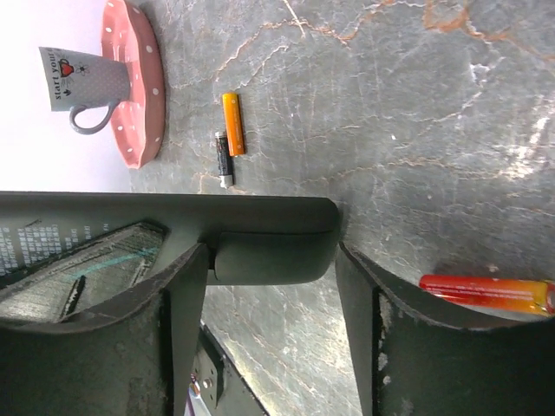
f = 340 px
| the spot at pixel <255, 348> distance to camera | 0.29 m |
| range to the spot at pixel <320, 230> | 0.16 m |
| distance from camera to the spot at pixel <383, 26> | 0.14 m |
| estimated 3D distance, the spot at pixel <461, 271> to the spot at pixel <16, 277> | 0.17 m |
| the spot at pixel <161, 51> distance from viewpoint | 0.34 m |
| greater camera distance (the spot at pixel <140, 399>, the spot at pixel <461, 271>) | The spot at pixel <461, 271> |
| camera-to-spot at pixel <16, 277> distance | 0.13 m |
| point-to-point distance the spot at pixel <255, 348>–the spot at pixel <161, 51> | 0.30 m |
